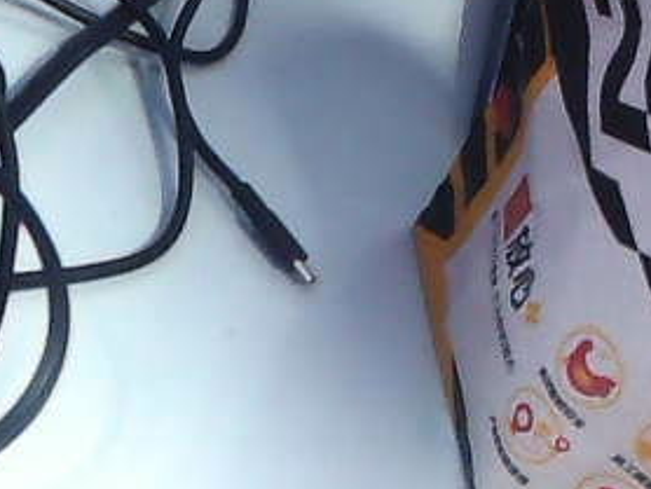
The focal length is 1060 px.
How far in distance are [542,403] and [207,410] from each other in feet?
0.25

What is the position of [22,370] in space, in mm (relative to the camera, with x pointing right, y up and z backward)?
(-65, -27, -222)

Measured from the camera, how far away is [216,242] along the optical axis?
0.920ft

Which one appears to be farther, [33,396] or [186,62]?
[186,62]

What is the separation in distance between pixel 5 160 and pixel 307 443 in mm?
96

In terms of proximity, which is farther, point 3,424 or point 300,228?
point 300,228

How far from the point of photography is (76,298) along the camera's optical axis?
0.24 metres

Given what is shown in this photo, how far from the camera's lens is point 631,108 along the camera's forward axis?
217 mm

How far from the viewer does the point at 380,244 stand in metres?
0.32

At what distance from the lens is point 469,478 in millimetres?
269

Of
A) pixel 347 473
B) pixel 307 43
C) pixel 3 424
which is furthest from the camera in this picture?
pixel 307 43

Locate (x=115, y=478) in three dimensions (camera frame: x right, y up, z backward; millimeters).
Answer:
(-44, -49, -218)

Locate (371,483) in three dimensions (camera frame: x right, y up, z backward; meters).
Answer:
(0.011, -0.057, -0.252)

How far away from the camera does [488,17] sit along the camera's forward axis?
1.484ft

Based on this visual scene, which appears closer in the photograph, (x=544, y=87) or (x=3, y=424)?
(x=3, y=424)

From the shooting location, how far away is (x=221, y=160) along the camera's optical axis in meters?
0.29

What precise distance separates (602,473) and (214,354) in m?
0.09

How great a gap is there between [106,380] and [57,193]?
0.06m

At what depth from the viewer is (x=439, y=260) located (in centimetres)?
30.2

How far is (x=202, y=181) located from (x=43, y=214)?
52 mm

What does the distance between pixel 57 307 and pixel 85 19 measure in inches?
5.09

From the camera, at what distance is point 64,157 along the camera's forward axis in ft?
0.89

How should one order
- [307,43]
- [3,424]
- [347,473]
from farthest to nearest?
[307,43], [347,473], [3,424]
